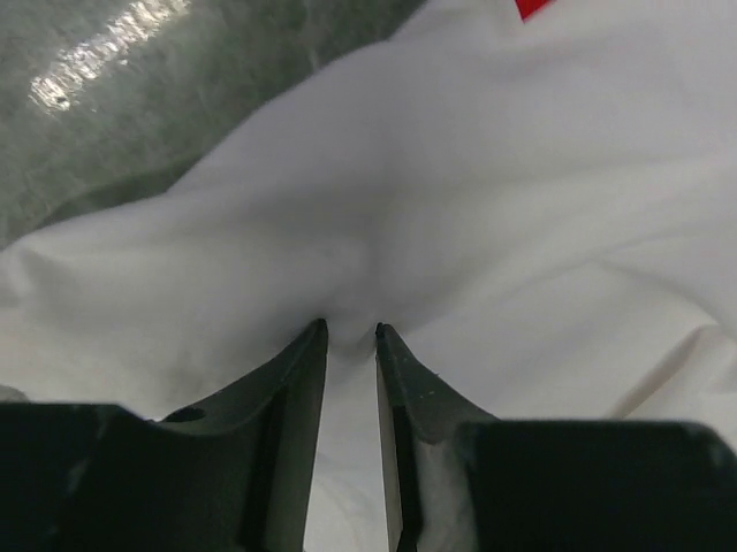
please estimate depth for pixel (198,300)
About 132mm
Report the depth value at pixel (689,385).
About 196mm
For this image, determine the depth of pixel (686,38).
About 121mm
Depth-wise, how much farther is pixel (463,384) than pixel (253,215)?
About 53mm
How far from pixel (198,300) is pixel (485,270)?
About 91mm
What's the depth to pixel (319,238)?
About 131mm
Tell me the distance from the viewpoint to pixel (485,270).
About 150mm
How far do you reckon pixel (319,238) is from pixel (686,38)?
About 114mm
